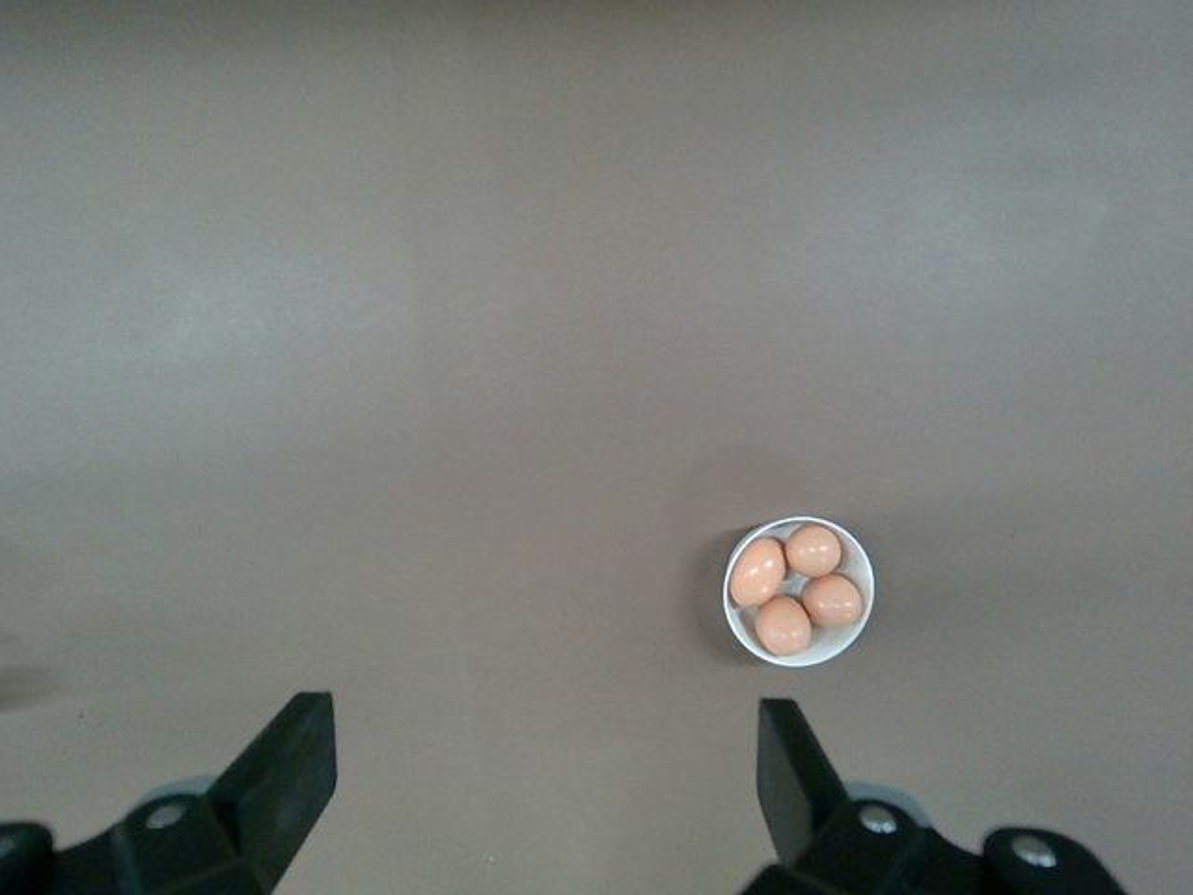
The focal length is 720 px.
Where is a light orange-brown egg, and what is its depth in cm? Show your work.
Location: (830, 597)
Endpoints: (804, 603), (860, 597)
Size in the image = √((860 − 804)² + (603 − 597)²) = 56 px
Real size ≈ 4.2 cm
Distance = focal length × real size ÷ size in the image = 720 × 4.2 ÷ 56 = 54.0 cm
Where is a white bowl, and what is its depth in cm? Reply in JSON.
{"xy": [830, 642], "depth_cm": 56.6}
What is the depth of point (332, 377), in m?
0.575
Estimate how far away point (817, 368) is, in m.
0.590
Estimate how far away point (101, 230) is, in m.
0.556
